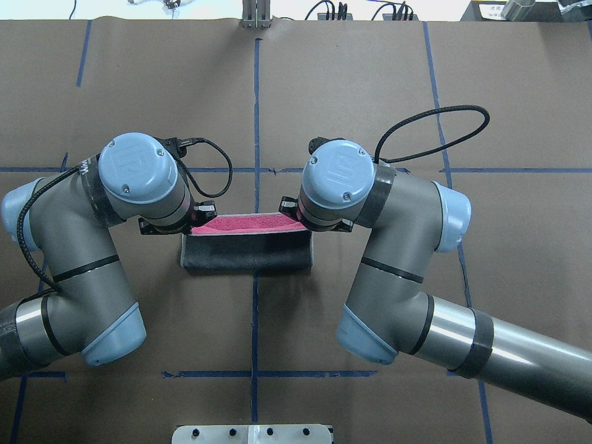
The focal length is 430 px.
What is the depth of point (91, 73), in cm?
97.7
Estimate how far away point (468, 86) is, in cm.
97.9
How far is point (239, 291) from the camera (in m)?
0.806
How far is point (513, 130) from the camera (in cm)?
93.7
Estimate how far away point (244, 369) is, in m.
0.760
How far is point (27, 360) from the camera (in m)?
0.466
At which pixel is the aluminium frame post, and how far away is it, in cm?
(256, 13), 98.9 cm
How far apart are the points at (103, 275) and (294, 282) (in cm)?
41.2
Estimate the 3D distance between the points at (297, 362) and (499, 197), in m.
0.532
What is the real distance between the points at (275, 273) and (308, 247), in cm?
7.9
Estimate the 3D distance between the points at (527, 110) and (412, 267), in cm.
69.2
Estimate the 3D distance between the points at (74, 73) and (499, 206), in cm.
96.1
